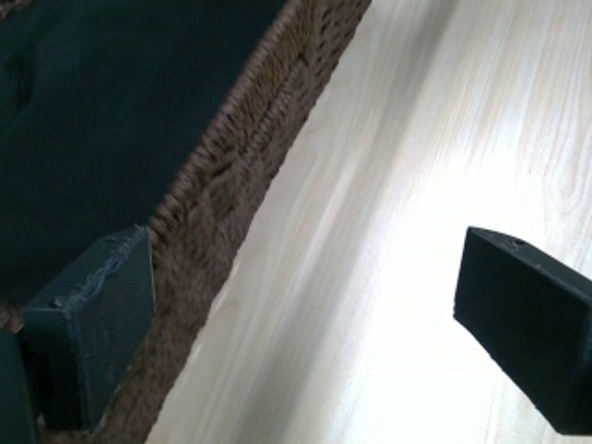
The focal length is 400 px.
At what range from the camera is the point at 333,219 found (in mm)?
261

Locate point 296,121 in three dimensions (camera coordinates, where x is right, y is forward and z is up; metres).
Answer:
(0.000, 0.260, 0.065)

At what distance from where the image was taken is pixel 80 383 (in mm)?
63

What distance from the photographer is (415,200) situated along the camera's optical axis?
10.51 inches

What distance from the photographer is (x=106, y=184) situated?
22.1cm

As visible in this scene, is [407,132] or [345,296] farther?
[407,132]

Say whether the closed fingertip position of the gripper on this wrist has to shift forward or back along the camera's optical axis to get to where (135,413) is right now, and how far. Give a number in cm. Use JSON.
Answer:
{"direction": "forward", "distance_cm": 6.2}

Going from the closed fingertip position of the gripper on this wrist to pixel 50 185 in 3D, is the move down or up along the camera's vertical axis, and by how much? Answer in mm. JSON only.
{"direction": "up", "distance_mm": 27}

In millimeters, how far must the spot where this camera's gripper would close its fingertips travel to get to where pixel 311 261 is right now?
138

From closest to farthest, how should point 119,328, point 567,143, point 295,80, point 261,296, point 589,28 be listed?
point 119,328, point 295,80, point 261,296, point 567,143, point 589,28

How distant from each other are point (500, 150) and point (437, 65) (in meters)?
0.082

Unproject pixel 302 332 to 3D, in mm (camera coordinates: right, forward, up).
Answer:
(3, 234, -64)

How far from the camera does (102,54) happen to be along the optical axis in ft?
0.784

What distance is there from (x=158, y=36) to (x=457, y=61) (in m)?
0.220

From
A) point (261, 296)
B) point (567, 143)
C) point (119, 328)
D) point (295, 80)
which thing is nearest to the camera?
point (119, 328)

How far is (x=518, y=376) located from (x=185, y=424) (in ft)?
0.607

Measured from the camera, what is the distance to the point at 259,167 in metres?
0.219

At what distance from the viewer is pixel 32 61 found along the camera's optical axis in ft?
0.751

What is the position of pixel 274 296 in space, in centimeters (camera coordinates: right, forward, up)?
(-1.3, 24.1, -4.5)

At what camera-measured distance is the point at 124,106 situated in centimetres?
23.7

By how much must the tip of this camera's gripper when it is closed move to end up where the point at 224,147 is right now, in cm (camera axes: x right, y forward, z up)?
(-2.9, 3.6, 3.6)

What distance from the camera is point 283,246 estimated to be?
253 millimetres

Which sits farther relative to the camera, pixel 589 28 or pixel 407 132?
pixel 589 28

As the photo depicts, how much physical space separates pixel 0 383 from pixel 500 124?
31.4 centimetres

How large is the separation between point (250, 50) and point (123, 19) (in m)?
0.084

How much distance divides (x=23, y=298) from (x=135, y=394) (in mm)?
93
